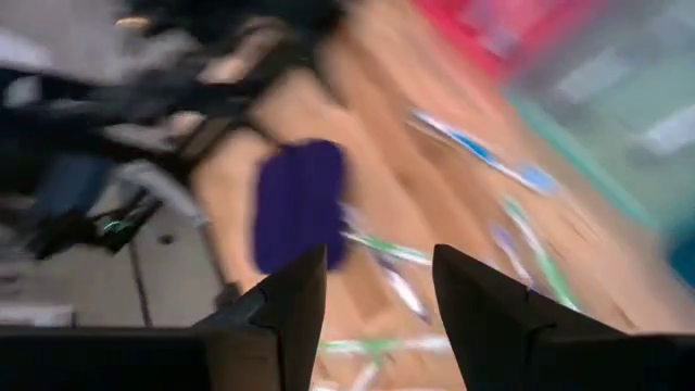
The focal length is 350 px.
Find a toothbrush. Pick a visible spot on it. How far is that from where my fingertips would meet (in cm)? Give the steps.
Where the fingertips would meet: pixel (382, 257), depth ≈ 10.9 cm
Toothbrush: pixel (532, 177), depth ≈ 36.6 cm
Forward = object depth − fingertip depth = 36.6 − 10.9 = 25.7 cm
Right of the fingertips ≈ 18.2 cm
Down from the fingertips ≈ -3.9 cm
Distance = √(forward² + right² + down²) = √(25.7² + 18.2² + (-3.9)²) = 31.7 cm
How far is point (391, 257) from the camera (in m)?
0.430
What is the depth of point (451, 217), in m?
0.402
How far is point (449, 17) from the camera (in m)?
0.447
